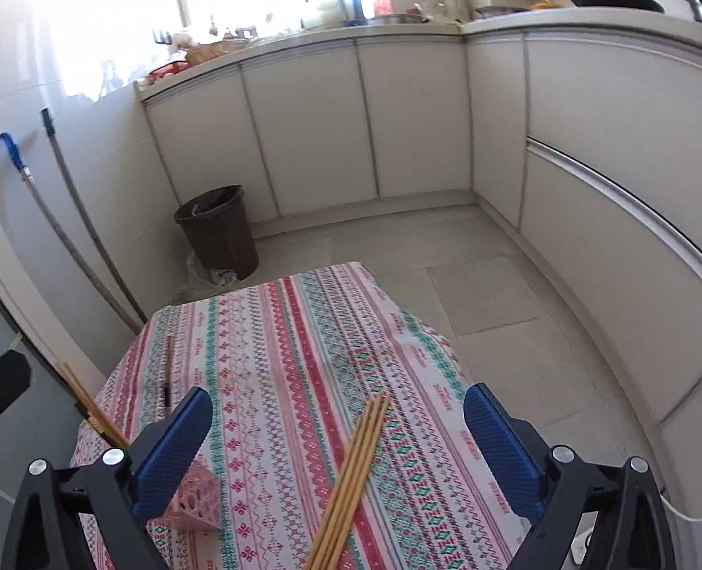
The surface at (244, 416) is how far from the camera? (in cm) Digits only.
36.1
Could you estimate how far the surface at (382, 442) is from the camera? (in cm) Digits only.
31.3
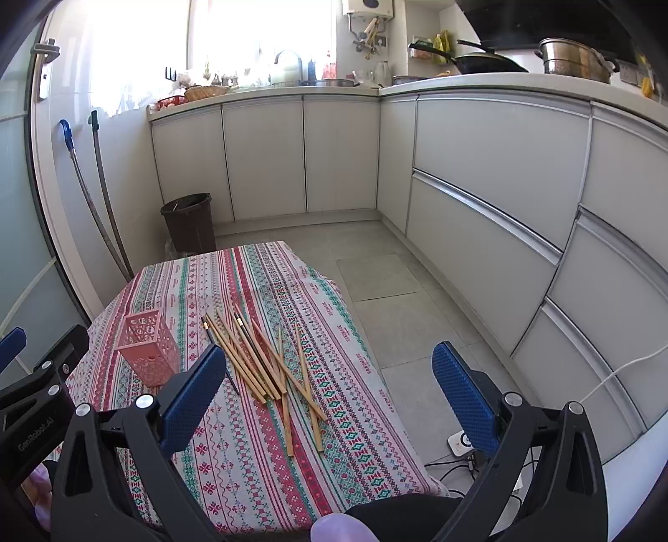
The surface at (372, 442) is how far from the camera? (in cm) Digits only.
26.6
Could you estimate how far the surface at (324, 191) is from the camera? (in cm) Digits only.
133.7
